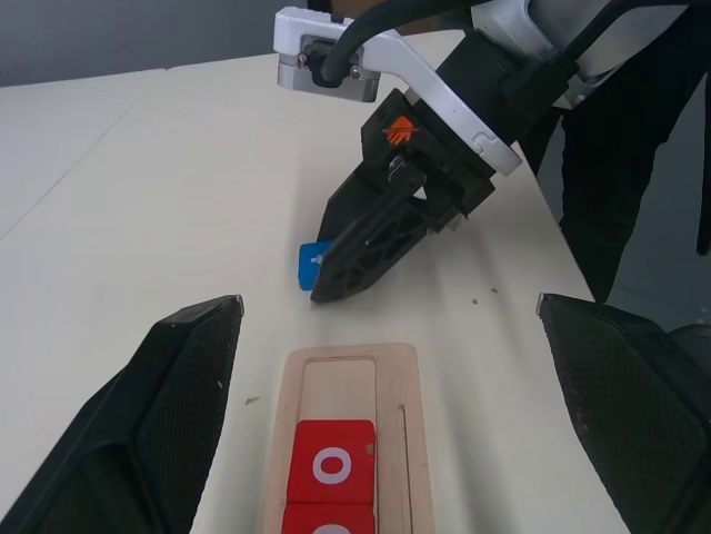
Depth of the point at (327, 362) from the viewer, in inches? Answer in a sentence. The range from the camera to the point at (327, 362) is 8.9 inches.
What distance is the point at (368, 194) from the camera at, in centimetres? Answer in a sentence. The point at (368, 194) has a depth from the camera of 24.2 centimetres.
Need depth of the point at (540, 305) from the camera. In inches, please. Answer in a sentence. From the lens, the point at (540, 305) is about 4.2 inches away.
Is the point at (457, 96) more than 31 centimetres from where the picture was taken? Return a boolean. False
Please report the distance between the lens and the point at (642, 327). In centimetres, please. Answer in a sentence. The range from the camera to the point at (642, 327) is 7.5 centimetres.
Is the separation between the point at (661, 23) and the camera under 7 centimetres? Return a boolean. False
